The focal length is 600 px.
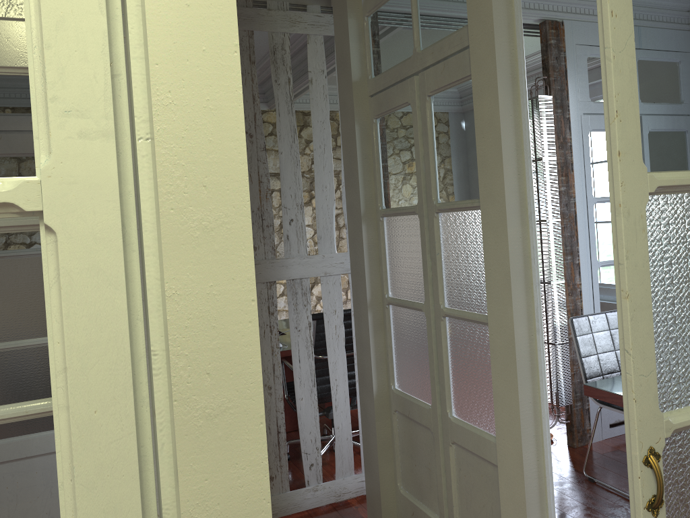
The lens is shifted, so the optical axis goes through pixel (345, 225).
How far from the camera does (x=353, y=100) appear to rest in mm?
2938

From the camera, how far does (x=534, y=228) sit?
1964 millimetres

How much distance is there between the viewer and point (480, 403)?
90.1 inches

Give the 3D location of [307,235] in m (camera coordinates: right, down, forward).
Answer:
(-0.40, 0.11, 6.33)

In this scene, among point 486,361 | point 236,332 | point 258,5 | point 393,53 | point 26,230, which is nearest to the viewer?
point 236,332

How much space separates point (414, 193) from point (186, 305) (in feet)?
6.77

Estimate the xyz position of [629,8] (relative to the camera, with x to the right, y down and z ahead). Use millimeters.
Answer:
(494, -376, 1035)

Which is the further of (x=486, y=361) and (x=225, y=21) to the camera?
(x=486, y=361)

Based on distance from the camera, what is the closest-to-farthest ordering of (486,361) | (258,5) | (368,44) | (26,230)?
(26,230)
(486,361)
(368,44)
(258,5)

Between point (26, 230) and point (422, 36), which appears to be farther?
point (422, 36)

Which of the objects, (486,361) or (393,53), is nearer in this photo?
(486,361)

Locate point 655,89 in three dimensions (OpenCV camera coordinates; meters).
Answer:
(0.56, -0.25, 1.08)

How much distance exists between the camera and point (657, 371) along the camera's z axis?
1.06m

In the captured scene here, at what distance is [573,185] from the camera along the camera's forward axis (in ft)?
12.8

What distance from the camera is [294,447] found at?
4.23m

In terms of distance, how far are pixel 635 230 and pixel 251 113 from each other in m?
2.44

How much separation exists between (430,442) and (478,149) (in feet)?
4.51

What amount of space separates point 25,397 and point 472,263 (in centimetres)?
209

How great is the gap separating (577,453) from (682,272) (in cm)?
313

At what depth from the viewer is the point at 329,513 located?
10.6ft

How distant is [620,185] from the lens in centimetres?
102

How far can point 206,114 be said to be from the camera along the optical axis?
0.66 m

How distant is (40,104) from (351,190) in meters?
2.42
